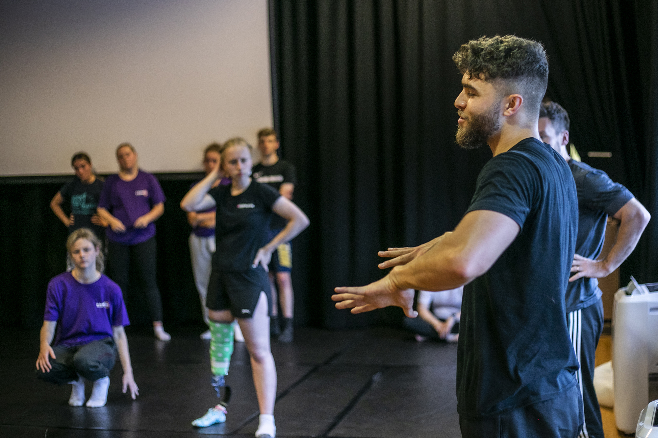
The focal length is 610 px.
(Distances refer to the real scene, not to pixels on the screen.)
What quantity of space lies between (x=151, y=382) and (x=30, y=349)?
1.40m

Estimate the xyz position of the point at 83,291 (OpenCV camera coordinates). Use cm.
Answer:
(-128, 38, 316)

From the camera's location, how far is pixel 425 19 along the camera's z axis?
14.7 ft

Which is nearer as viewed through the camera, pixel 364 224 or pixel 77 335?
pixel 77 335

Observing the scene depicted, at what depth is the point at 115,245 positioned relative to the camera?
4.52 meters

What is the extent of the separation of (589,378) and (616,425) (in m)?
0.78

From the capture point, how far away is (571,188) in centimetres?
123

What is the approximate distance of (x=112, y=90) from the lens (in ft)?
16.4

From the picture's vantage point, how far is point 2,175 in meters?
5.23

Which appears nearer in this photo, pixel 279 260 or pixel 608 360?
pixel 608 360

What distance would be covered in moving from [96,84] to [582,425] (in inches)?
187

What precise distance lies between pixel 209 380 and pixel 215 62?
2577 mm

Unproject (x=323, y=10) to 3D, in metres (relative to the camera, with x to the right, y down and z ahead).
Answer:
(-0.04, -1.62, 4.69)

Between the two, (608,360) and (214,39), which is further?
(214,39)

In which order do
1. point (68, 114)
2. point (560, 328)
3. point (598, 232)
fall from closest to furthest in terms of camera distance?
point (560, 328) → point (598, 232) → point (68, 114)

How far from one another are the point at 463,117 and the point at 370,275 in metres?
3.59

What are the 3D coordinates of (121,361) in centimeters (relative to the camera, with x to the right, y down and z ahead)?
(-108, 74, 315)

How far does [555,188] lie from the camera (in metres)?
1.12

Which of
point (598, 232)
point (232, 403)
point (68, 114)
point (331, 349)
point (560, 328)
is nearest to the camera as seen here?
point (560, 328)

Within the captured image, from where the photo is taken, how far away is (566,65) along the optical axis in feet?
12.8

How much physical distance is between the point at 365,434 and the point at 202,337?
2.20 meters

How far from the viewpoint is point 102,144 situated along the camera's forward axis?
199 inches

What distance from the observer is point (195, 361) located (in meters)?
3.92
